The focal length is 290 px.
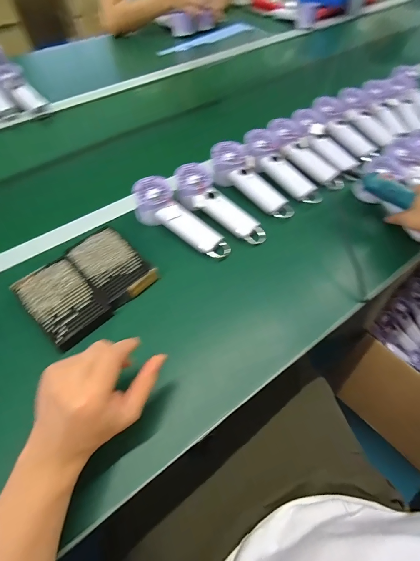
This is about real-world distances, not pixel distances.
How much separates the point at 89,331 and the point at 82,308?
0.042 m

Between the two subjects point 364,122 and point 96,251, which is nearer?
point 96,251

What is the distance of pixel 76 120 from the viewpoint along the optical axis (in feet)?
3.483

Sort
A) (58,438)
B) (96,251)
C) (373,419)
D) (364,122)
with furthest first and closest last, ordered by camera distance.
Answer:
(373,419) → (364,122) → (96,251) → (58,438)

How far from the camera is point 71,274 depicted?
0.457 meters

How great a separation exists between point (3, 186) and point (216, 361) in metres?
0.969

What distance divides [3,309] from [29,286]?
0.159m

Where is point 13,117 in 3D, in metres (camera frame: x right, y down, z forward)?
(-0.499, -0.413, 0.731)

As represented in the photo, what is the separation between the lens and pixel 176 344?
57.2cm

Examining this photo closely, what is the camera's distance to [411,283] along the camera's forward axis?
3.429 feet

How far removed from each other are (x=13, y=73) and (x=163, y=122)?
1.902 feet

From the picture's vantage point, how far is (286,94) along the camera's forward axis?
1.334m

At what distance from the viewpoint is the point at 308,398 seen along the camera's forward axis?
1.758 feet

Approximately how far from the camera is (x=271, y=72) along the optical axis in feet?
4.136

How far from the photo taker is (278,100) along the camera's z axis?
134.0cm

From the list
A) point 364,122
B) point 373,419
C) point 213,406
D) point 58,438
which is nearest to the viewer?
point 58,438

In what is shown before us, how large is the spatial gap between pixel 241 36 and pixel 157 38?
0.324 m

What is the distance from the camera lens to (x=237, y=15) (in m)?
1.194

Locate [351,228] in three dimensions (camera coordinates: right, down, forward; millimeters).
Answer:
(284, -105, 580)

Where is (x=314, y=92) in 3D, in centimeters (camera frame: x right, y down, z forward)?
(48.4, -87.0, 133.5)

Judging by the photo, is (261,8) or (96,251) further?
(261,8)

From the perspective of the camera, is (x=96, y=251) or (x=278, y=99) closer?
(x=96, y=251)

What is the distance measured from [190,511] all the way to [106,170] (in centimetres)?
118.7
